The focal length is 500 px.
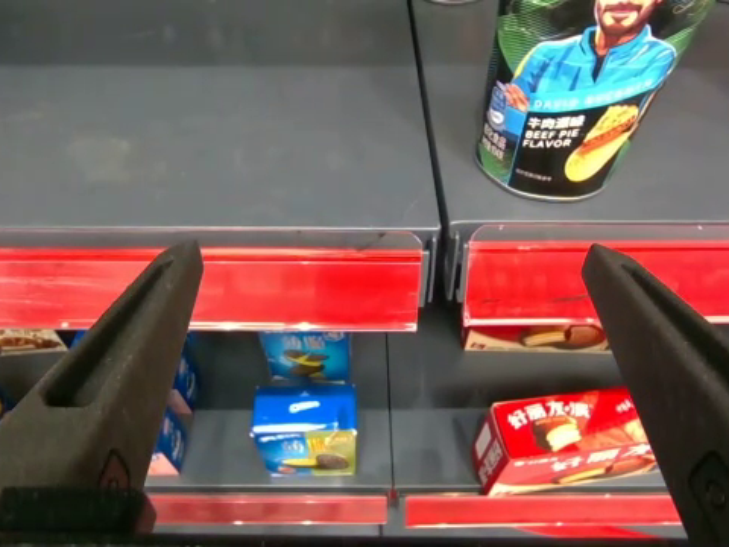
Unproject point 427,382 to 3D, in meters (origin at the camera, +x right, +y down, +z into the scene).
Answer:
(0.077, 0.134, 0.612)

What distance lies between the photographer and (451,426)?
580 millimetres

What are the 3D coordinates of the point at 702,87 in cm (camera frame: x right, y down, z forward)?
(19.7, -10.9, 28.9)

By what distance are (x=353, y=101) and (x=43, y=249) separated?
0.175 metres

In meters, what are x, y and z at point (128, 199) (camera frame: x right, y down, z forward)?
(-0.113, -0.035, 0.236)

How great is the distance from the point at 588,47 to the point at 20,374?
0.717 m

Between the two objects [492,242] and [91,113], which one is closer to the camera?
[492,242]

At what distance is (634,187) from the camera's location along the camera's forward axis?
239mm

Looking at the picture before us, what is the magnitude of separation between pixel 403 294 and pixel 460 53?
17.3 cm

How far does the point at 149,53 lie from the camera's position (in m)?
0.313

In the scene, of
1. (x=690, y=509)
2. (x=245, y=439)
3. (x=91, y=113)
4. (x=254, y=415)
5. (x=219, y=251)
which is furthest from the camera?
(x=245, y=439)

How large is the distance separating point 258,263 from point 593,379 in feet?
1.734

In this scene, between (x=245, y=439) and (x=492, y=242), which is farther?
(x=245, y=439)

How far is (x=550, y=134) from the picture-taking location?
0.684 ft

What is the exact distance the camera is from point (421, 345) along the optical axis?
2.106 ft

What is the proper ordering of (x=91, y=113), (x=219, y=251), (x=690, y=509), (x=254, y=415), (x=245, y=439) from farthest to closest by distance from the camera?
(x=245, y=439), (x=254, y=415), (x=91, y=113), (x=219, y=251), (x=690, y=509)

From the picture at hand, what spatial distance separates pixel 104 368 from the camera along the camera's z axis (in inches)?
3.28

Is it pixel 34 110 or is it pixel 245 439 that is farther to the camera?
pixel 245 439

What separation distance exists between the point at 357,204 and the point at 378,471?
0.405 metres

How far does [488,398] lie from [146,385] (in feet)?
1.835

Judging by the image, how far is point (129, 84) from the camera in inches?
11.51

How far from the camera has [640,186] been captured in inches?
9.45

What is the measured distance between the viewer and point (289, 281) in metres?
0.228
